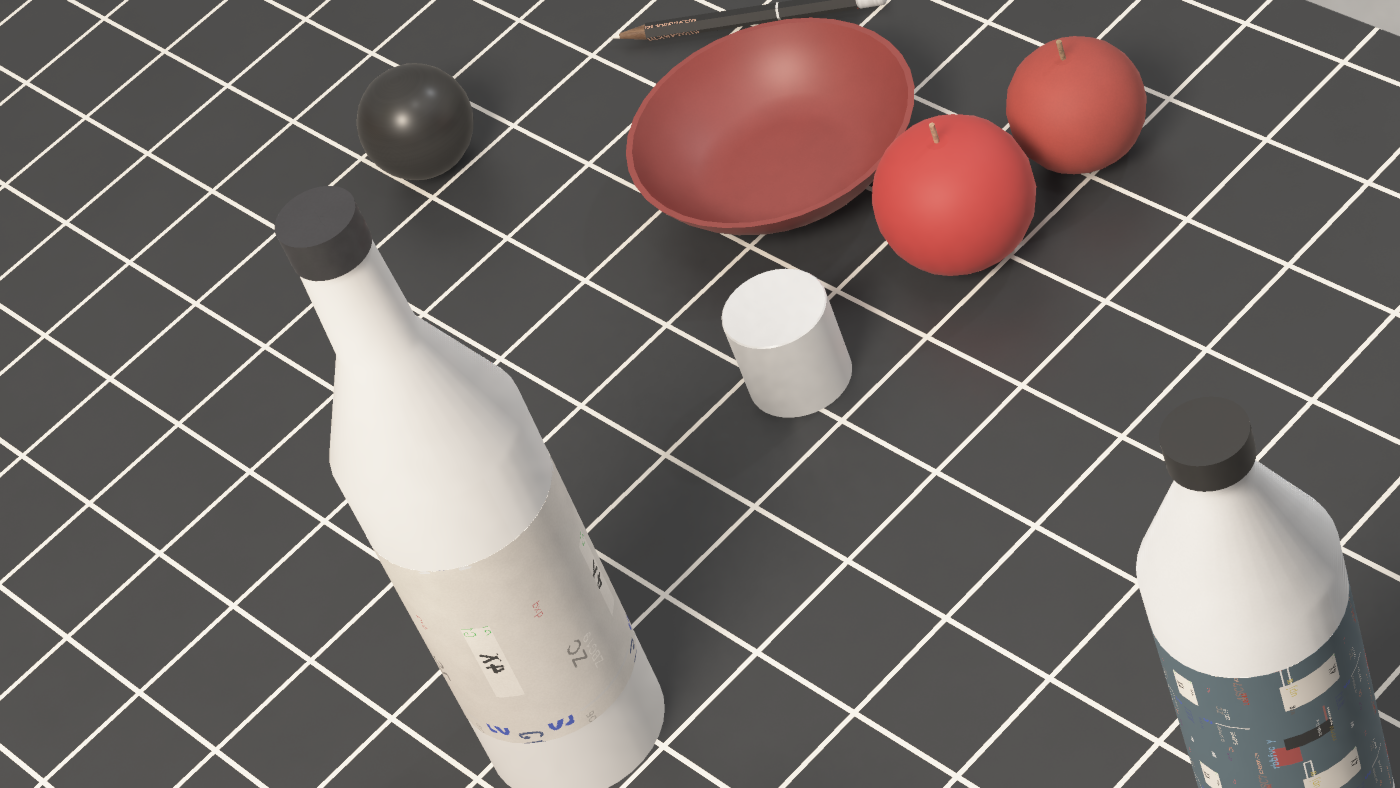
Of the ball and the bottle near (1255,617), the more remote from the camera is the ball.
